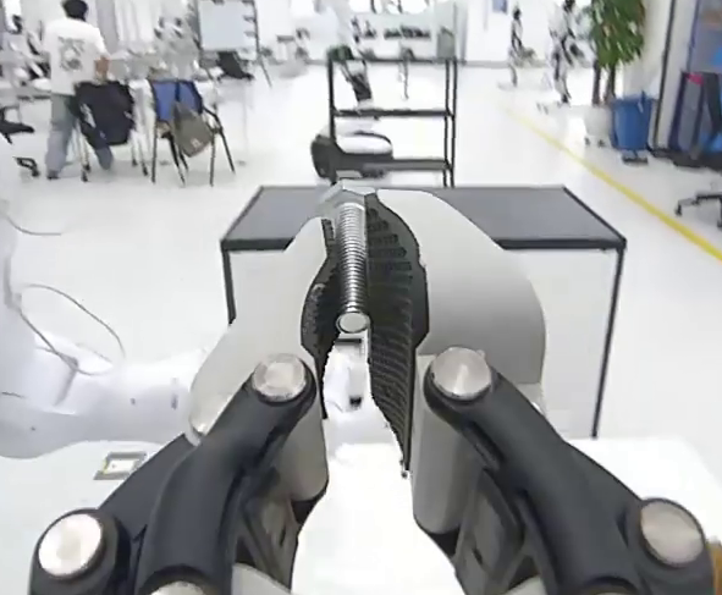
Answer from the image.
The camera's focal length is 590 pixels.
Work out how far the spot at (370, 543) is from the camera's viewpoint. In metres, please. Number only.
0.736

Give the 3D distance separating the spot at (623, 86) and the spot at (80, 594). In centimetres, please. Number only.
624.3

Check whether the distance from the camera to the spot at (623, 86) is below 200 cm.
no

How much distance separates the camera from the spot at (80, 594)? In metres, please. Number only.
0.071

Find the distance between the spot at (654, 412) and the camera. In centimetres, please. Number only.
207.8

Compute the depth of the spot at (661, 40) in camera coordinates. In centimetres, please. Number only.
454.1

